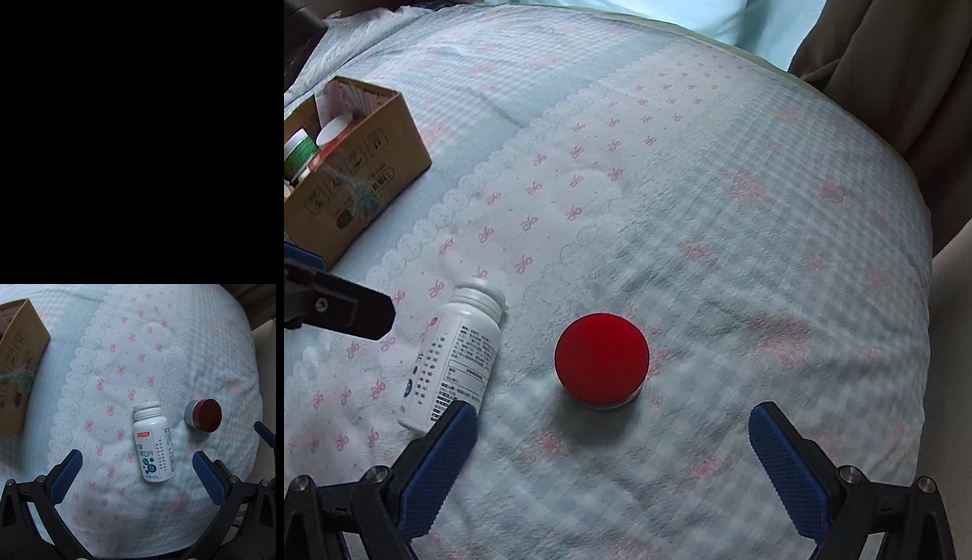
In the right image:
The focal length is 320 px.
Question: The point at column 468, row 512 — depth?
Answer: The point at column 468, row 512 sits 142 mm from the camera.

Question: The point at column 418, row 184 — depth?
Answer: The point at column 418, row 184 sits 279 mm from the camera.

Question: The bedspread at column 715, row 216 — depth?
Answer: The bedspread at column 715, row 216 sits 268 mm from the camera.

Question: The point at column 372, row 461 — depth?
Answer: The point at column 372, row 461 sits 147 mm from the camera.

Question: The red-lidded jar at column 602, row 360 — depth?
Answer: The red-lidded jar at column 602, row 360 sits 168 mm from the camera.

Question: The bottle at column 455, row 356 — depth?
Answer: The bottle at column 455, row 356 sits 160 mm from the camera.

